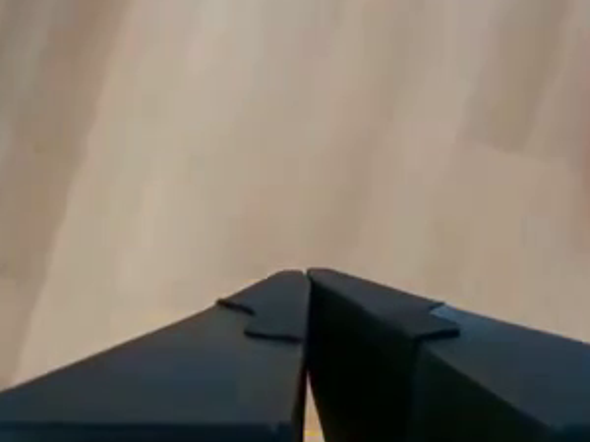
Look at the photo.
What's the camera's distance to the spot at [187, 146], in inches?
approximately 16.9 inches
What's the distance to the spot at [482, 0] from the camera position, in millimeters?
approximately 441 millimeters
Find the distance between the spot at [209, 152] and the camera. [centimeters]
approximately 43.0 centimeters
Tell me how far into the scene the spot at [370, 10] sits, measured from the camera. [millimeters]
approximately 437 millimeters
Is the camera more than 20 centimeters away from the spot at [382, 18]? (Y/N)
Y
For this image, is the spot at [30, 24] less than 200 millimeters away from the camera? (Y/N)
N
